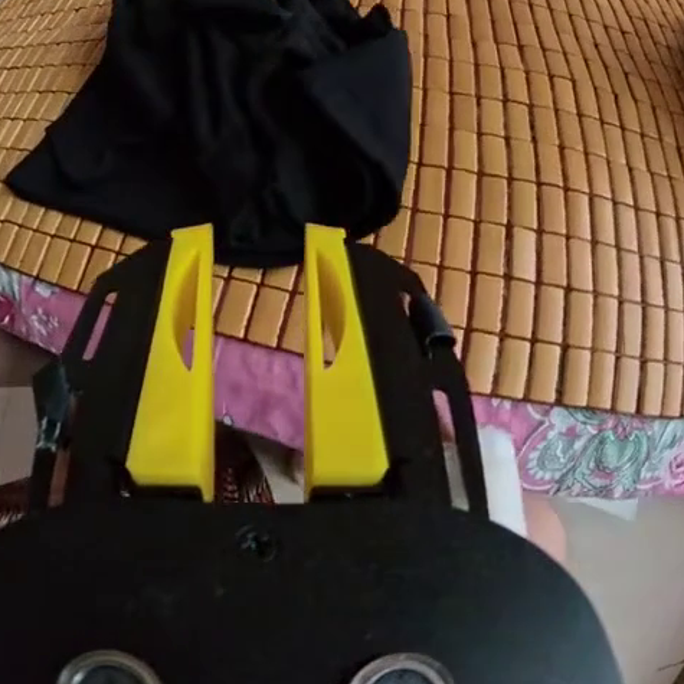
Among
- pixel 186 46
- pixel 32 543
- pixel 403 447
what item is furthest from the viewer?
pixel 186 46

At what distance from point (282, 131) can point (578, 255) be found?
21.2 centimetres

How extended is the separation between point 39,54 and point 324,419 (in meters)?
0.494

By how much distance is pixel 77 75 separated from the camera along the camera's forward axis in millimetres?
271

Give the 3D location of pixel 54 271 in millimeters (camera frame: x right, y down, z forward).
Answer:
(-211, -42, 246)

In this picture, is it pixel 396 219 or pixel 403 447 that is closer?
pixel 403 447

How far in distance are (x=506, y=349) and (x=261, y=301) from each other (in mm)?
152

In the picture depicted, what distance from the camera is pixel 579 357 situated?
241mm

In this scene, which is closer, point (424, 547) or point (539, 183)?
point (424, 547)

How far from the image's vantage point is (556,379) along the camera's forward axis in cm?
24.0

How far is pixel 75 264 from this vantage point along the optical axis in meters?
0.246

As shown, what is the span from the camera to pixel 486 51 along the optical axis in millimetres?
274

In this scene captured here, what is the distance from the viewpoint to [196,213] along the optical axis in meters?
0.246

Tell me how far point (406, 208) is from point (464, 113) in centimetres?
9.5

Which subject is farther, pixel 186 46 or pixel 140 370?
pixel 186 46

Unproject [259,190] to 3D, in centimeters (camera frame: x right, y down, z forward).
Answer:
(-5.0, -9.3, 23.5)

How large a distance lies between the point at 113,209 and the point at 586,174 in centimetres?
35.0

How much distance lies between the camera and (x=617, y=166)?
0.850ft

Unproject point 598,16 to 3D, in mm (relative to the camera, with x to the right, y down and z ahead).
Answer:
(288, -298, 285)

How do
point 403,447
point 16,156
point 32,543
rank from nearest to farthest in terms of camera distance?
point 32,543
point 403,447
point 16,156

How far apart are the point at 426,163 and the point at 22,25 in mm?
529

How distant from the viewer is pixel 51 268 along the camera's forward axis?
0.246 m

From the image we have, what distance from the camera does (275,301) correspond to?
246mm
